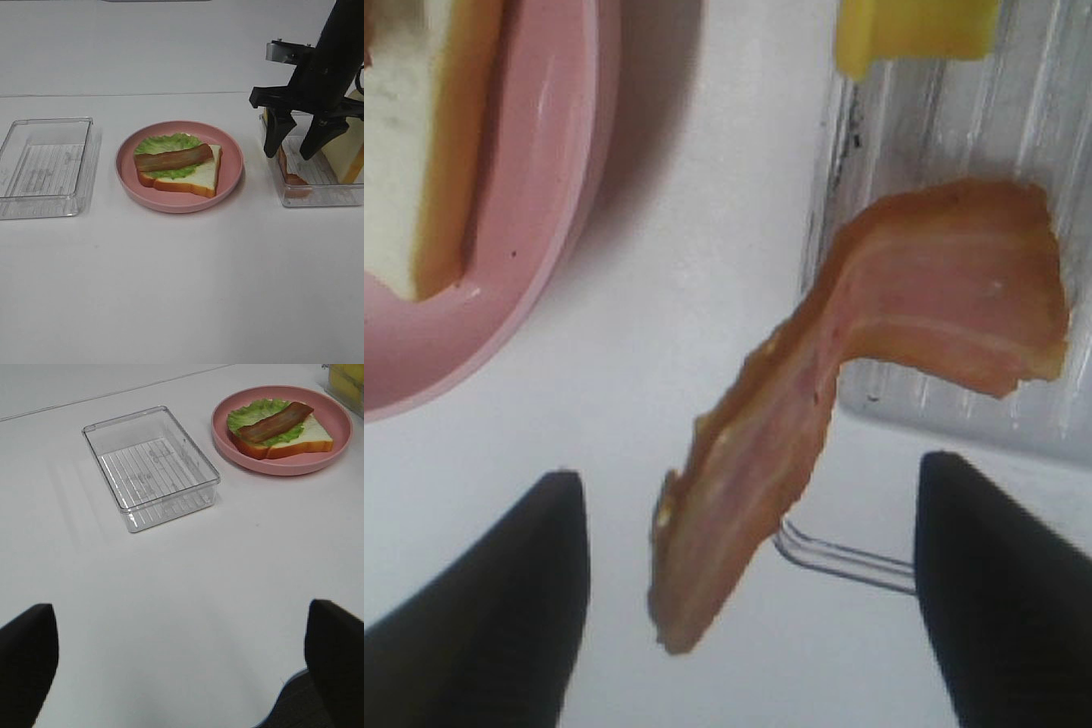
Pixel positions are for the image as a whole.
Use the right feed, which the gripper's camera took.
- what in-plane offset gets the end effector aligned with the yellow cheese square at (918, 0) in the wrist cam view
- Move the gripper 0.03m right and 0.07m up.
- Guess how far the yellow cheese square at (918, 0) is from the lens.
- Estimated at 0.14m.
